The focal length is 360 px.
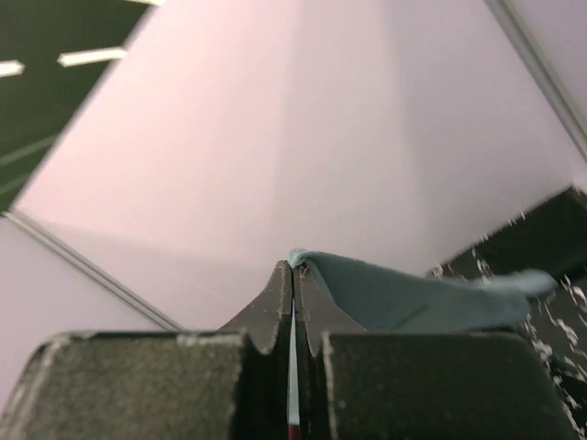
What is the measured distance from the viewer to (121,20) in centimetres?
72.7

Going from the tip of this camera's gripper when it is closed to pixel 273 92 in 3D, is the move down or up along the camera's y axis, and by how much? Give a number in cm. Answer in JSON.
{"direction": "up", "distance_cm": 30.8}

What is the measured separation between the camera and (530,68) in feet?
2.381

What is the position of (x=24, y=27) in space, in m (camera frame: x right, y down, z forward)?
(-0.569, -0.409, 0.742)

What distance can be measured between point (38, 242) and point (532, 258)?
1.273 meters

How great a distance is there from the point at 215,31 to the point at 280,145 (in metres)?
0.270

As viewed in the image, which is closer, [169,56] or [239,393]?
[239,393]

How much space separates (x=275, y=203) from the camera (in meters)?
0.921

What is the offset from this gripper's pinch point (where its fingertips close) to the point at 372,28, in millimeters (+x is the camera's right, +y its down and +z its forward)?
(153, -410, 564)

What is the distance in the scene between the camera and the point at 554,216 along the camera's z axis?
80.5 centimetres

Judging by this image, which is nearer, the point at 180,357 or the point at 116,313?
the point at 180,357

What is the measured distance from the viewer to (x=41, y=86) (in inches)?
31.56

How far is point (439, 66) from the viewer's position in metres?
0.741

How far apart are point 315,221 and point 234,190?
225 mm

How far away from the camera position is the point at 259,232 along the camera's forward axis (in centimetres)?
96.8

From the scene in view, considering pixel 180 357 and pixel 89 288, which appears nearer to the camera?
pixel 180 357

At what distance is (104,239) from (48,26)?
53.0 cm

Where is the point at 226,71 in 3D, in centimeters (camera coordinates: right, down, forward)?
(-15.3, -32.7, 76.9)

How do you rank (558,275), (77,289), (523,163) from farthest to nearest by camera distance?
(77,289)
(523,163)
(558,275)

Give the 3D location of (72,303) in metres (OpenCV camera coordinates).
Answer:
(-0.641, 0.229, 1.016)

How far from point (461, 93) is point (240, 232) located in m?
0.625

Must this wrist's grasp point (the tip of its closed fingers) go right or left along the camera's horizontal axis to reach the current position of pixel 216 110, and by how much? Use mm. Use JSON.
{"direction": "left", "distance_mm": 180}

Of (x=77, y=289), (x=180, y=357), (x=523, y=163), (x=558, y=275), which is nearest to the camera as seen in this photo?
(x=180, y=357)

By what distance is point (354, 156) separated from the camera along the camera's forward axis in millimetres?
848

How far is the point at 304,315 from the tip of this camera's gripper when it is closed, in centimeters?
5.9

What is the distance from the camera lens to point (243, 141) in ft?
2.771

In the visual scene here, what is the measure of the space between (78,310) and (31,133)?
19.44 inches
